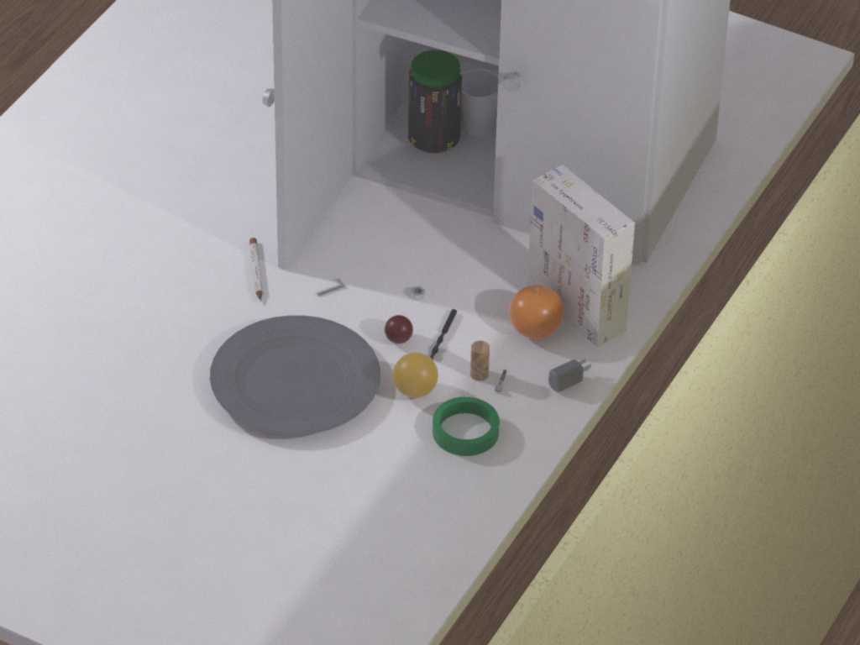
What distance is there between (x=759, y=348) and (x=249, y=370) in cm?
75.5

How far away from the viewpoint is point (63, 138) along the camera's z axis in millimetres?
5211

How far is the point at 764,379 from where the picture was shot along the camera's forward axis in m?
4.72

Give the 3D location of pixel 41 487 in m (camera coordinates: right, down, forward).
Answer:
(-0.548, 0.233, 4.666)

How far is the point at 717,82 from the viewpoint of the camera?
201.86 inches

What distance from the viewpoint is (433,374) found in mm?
4774

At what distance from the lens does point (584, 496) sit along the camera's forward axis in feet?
19.55

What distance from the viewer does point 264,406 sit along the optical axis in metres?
4.78

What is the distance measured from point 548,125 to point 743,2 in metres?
2.19

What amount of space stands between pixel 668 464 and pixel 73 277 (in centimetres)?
106.0

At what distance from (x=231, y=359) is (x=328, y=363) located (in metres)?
0.14

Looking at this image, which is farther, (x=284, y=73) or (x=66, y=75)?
(x=66, y=75)

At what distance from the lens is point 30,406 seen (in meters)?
4.78

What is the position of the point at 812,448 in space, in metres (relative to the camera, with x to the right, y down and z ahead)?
(0.595, 0.197, 5.143)

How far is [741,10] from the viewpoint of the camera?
6986mm

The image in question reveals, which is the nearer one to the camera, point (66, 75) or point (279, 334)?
point (279, 334)
